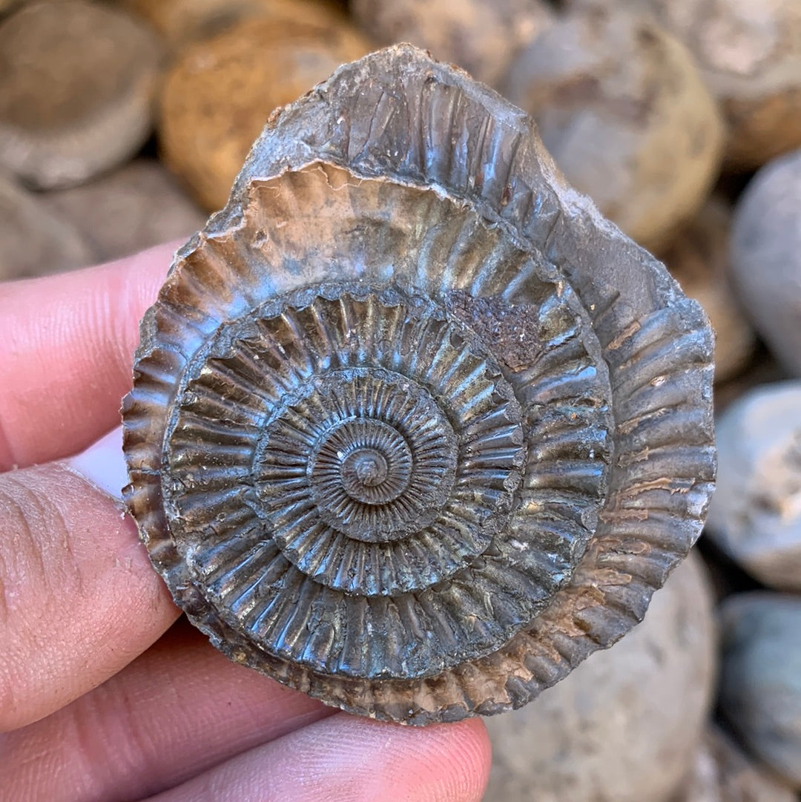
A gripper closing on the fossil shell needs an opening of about 62 mm.
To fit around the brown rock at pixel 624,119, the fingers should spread 41 mm.
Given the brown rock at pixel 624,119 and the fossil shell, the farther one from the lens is the brown rock.
